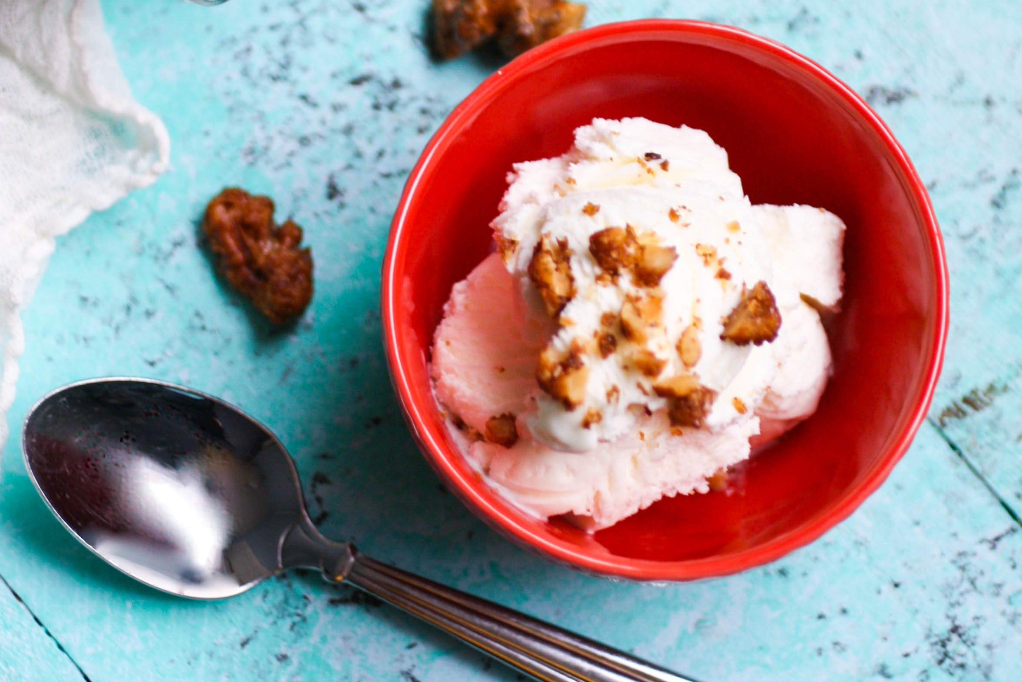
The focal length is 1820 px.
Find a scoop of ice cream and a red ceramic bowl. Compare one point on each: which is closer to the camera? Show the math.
Scoop of ice cream: at (635, 322), depth ≈ 28.7 cm
Red ceramic bowl: at (777, 168), depth ≈ 33.8 cm
Compare the depths: 28.7 < 33.8
Closer to the camera: scoop of ice cream
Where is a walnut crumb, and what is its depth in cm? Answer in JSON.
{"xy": [259, 254], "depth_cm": 34.7}
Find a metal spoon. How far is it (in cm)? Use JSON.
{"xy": [259, 528], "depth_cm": 34.3}
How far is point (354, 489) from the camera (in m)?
0.353
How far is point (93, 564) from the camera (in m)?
0.348
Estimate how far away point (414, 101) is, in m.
0.361
